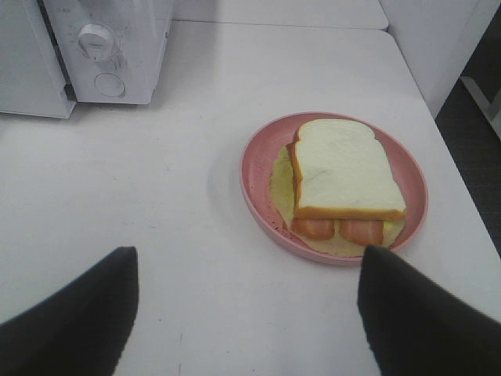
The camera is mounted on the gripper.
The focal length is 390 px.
Prompt: Of the sandwich at column 338, row 199 and the pink plate at column 264, row 144, which is a longer way from the camera?
Response: the pink plate

Prompt: Could you tell me whether the sandwich at column 338, row 199 would fit into a gap 2 in wide? Answer yes or no.
Response: no

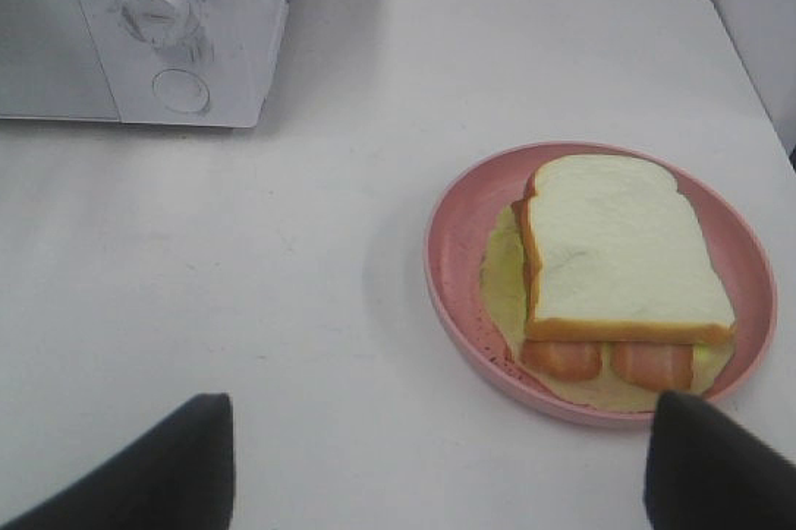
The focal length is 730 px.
Prompt: Of the pink plate at column 491, row 185 and the sandwich at column 609, row 305, which is a longer way from the camera?
Response: the pink plate

